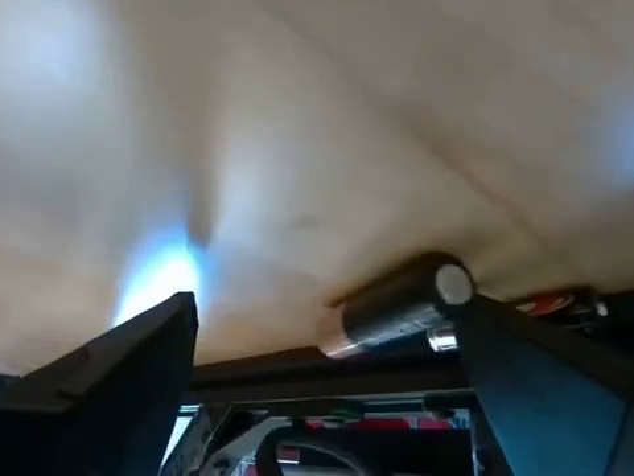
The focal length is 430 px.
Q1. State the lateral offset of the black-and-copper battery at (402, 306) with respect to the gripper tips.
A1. 1.4 cm right

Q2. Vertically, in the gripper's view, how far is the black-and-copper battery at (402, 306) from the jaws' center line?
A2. 0.8 cm up

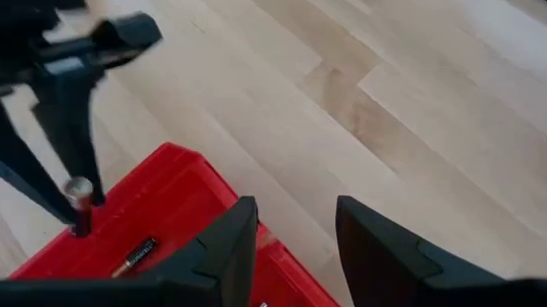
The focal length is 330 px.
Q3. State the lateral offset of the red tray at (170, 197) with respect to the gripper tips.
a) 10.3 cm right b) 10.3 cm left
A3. b)

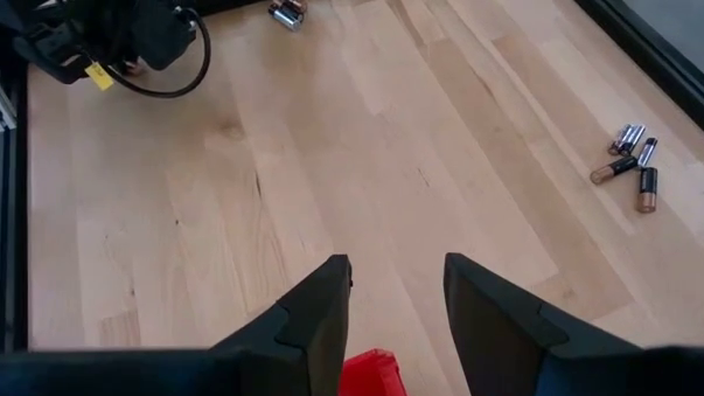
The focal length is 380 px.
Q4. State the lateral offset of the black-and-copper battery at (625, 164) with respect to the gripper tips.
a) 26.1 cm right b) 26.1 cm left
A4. a)

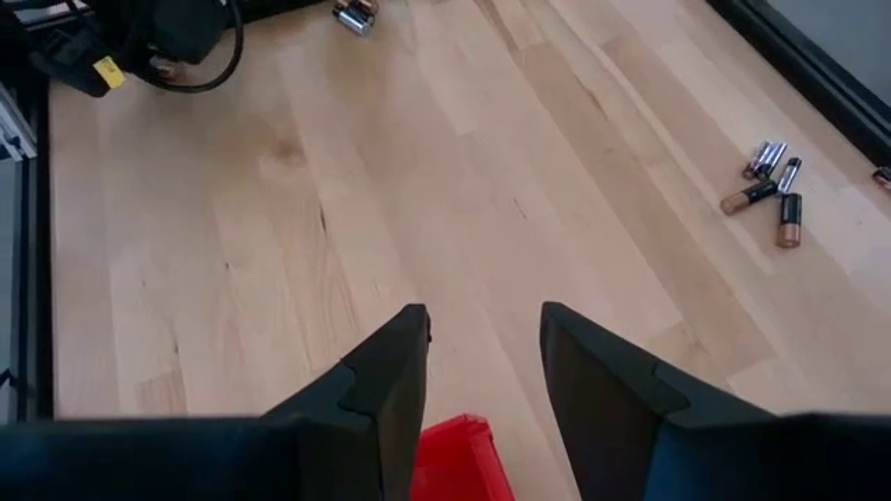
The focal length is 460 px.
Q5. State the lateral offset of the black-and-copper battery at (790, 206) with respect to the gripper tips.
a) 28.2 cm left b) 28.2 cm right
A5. b)

